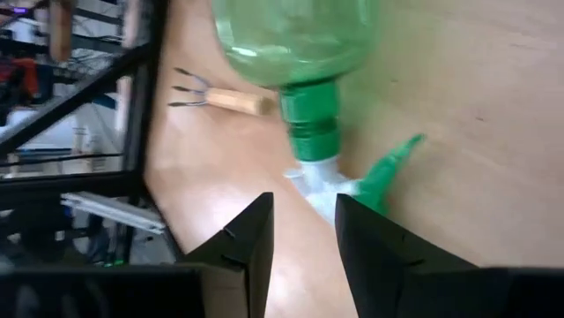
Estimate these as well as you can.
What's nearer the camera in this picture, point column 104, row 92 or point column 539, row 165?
point column 539, row 165

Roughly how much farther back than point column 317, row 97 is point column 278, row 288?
8.9 centimetres

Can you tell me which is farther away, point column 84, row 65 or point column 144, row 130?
point column 84, row 65

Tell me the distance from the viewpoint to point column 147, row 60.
40.1 centimetres

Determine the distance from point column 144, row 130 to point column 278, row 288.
33.5 centimetres

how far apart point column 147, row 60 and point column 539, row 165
43.3 centimetres

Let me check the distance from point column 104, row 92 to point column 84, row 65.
145.5 centimetres

